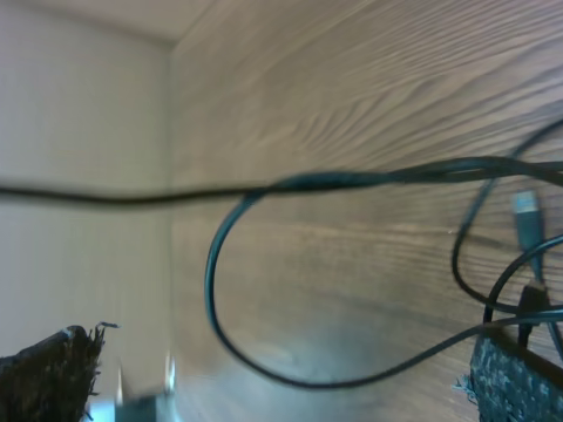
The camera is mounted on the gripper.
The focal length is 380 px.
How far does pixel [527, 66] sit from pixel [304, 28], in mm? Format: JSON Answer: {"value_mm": 267}
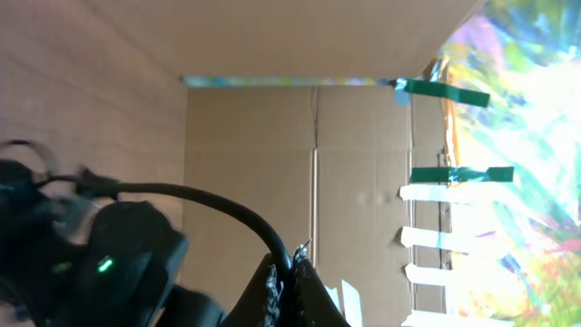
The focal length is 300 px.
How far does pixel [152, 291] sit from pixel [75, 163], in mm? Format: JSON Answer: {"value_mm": 435}
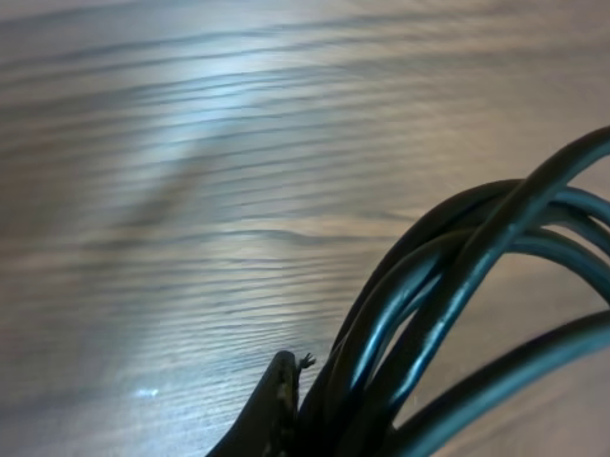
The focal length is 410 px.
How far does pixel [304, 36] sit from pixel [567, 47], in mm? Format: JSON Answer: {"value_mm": 184}
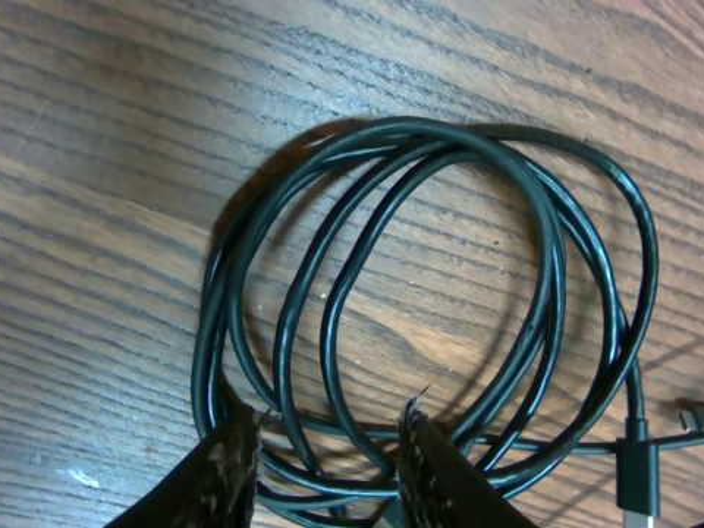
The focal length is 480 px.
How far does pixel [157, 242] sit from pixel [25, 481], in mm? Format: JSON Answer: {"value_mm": 81}
